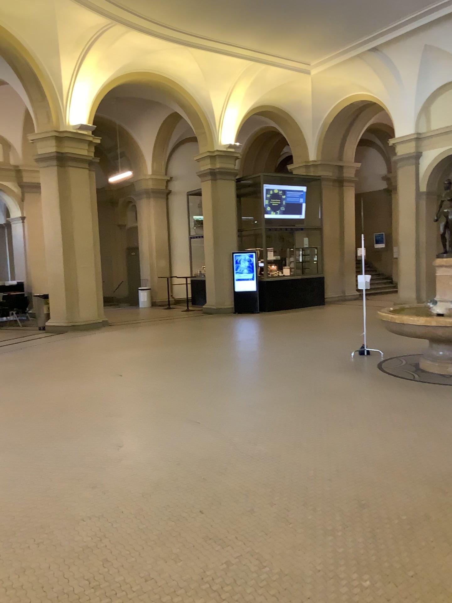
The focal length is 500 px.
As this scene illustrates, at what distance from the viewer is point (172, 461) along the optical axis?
3.95 metres

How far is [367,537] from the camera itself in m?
2.83

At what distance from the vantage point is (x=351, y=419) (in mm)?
4762

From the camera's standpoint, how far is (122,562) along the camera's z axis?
2.67m

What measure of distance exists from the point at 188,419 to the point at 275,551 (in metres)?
2.29

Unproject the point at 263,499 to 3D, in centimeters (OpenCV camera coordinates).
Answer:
(25, 135, 330)

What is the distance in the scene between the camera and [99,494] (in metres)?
3.44

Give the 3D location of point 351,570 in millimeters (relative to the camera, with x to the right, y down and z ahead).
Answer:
(641, 1401, 2551)

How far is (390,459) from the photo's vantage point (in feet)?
12.7

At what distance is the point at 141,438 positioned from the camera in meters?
4.47

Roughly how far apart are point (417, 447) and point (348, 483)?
2.96 feet

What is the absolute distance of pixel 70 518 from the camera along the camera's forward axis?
3.14m

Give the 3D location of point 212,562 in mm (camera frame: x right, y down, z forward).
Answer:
(-69, 1416, 2645)

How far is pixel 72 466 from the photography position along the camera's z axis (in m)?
3.92
